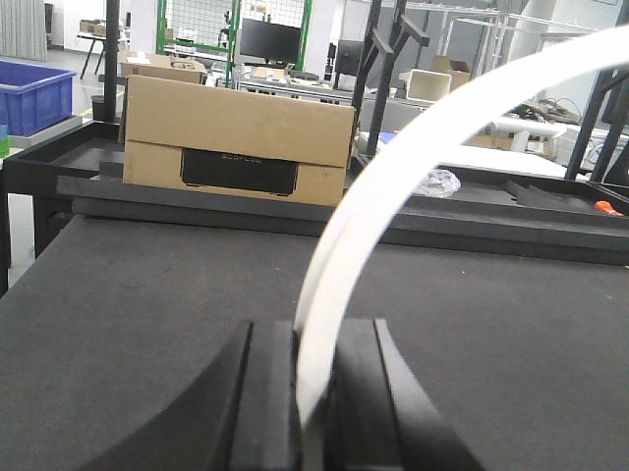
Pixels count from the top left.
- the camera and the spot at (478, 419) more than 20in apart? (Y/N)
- Y
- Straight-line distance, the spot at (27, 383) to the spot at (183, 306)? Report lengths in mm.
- I get 237mm.
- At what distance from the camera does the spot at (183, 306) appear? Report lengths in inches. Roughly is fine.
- 29in or so.
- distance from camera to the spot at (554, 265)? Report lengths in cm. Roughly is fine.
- It's roughly 113cm from the lens.
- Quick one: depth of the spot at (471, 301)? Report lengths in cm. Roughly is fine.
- Close to 90cm.
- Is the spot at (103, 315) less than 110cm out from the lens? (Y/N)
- Y
